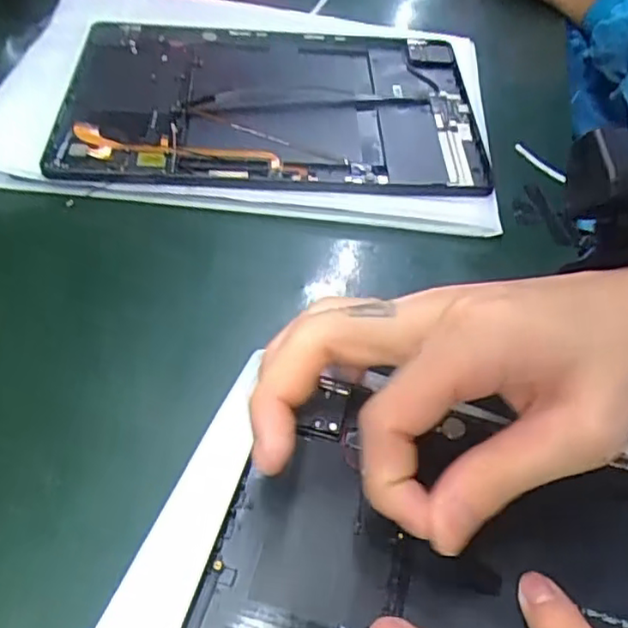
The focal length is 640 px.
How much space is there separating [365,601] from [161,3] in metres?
0.386

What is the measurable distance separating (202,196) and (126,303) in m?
0.071

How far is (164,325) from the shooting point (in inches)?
11.42

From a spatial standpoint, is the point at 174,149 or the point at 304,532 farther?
the point at 174,149

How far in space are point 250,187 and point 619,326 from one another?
7.70 inches

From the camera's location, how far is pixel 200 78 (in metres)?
0.400

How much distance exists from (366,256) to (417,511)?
0.155 m

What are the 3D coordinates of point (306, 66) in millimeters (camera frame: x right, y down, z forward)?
(-4, -154, 405)

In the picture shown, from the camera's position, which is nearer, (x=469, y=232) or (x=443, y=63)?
(x=469, y=232)

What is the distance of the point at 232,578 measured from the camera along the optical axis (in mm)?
217

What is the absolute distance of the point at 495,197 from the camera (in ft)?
1.137

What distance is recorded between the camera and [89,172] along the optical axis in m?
0.329

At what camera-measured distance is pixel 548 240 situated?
345mm

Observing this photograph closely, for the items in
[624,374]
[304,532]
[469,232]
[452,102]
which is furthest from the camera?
[452,102]

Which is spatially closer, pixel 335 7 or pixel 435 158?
pixel 435 158

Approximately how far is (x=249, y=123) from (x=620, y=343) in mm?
244

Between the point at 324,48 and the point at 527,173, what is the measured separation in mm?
155

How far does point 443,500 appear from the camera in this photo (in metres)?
0.202

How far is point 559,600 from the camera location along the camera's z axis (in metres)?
0.210

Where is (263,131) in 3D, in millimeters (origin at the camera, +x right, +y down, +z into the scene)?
(-28, -102, 365)

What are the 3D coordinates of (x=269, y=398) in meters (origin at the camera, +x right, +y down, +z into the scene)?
(-0.014, 0.028, 0.211)

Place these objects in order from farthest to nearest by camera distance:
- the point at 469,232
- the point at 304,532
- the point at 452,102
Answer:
1. the point at 452,102
2. the point at 469,232
3. the point at 304,532

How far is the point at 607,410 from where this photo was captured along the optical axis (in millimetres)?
199
